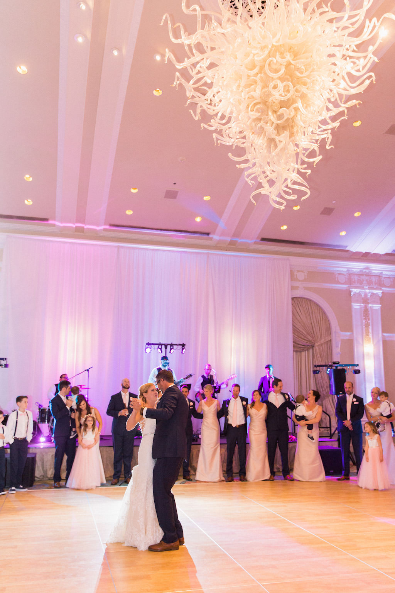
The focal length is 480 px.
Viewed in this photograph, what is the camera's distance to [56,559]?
403cm

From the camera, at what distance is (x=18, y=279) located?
32.0ft

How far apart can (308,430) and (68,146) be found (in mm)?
6300

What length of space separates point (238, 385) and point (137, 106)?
16.1 ft

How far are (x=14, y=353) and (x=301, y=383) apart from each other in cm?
656

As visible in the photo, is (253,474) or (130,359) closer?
(253,474)

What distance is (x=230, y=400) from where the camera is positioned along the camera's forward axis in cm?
831

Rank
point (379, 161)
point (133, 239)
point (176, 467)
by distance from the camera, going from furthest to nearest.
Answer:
point (133, 239) > point (379, 161) > point (176, 467)

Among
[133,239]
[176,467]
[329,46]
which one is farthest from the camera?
[133,239]

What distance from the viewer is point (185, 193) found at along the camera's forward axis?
31.5 feet

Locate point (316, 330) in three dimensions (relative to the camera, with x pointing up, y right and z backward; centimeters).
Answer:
(-84, 292, -1170)

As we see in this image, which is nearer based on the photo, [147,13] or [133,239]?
[147,13]

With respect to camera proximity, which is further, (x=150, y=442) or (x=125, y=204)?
(x=125, y=204)

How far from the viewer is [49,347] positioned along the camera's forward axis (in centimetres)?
966

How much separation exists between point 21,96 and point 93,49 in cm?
140

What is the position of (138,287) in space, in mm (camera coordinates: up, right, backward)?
(210, -1305, -10547)

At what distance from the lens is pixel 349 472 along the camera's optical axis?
8461 millimetres

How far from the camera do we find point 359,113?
7.92 metres

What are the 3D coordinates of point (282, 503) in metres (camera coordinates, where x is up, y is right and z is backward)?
(-2.69, 1.10, -6.19)

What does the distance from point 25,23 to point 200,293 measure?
6.22 meters

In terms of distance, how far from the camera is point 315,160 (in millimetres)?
3742

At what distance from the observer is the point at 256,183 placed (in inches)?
362

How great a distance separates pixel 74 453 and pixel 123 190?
4.95 metres
